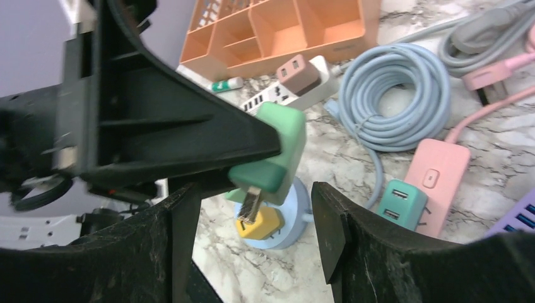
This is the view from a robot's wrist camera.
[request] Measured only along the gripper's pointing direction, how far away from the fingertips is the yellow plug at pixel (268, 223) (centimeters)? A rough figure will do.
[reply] 6
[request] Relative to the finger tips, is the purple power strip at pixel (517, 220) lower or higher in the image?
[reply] lower
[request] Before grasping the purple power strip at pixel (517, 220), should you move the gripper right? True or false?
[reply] true
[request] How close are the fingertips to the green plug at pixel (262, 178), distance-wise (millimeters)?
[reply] 22
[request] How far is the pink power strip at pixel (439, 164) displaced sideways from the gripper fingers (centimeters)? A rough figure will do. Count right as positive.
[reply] +17
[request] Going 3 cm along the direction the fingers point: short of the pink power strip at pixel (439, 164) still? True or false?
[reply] true
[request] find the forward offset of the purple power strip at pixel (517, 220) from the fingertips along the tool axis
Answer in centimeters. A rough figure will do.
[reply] 1
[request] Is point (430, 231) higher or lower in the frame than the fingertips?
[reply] lower
